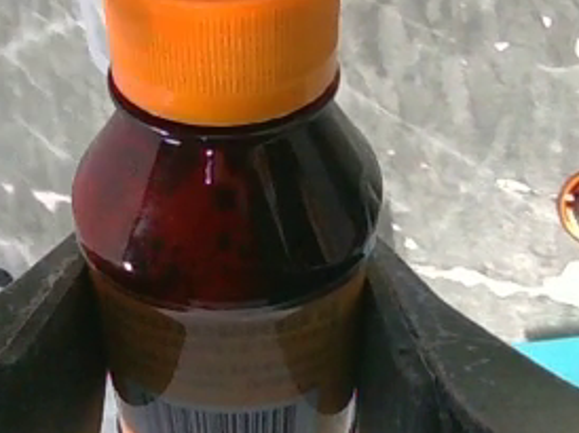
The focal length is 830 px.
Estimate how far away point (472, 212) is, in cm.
29.7
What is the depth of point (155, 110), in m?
0.10
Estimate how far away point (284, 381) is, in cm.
11.3
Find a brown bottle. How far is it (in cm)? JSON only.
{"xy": [225, 186], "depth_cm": 10.0}
